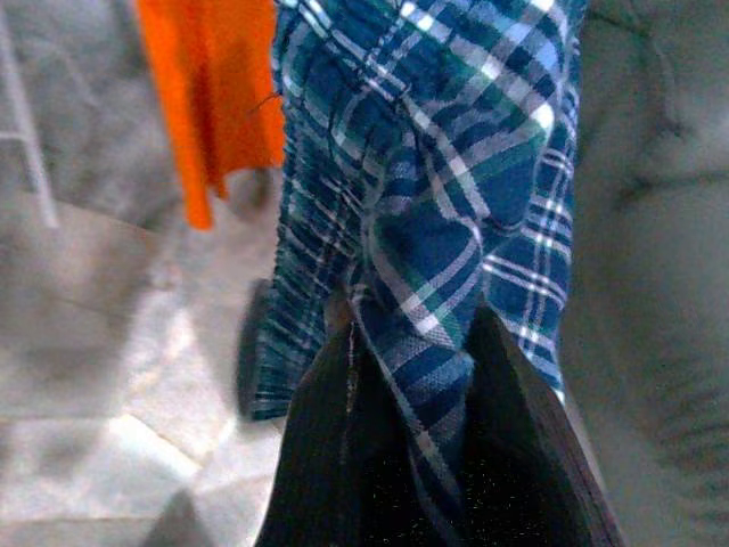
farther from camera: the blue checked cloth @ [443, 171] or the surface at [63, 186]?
the surface at [63, 186]

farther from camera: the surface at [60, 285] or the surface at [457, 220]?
the surface at [60, 285]

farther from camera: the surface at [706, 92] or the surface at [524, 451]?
the surface at [706, 92]

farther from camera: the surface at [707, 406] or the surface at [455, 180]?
the surface at [707, 406]

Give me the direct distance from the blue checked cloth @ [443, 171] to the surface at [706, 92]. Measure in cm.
roughly 60.3 centimeters

